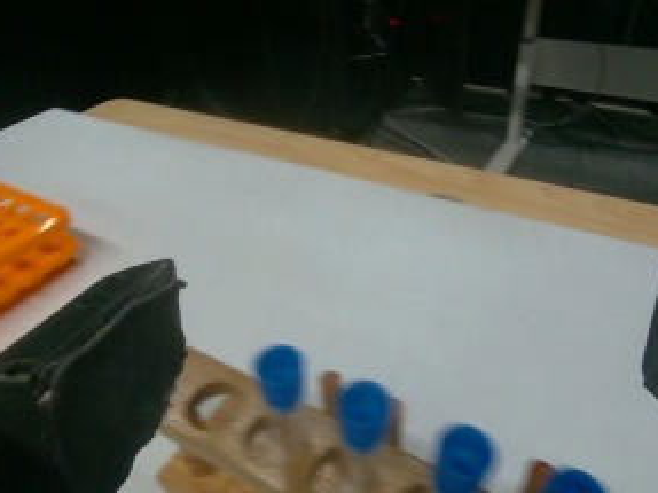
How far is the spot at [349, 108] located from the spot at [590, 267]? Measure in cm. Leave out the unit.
156.0
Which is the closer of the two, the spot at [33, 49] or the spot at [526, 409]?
spot at [526, 409]
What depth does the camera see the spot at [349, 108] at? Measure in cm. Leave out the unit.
182.7
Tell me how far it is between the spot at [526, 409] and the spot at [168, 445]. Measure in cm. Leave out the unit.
20.1
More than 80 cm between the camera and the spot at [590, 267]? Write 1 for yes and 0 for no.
0
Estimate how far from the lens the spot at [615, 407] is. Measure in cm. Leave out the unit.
26.9
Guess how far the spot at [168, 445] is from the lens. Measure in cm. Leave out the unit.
28.0
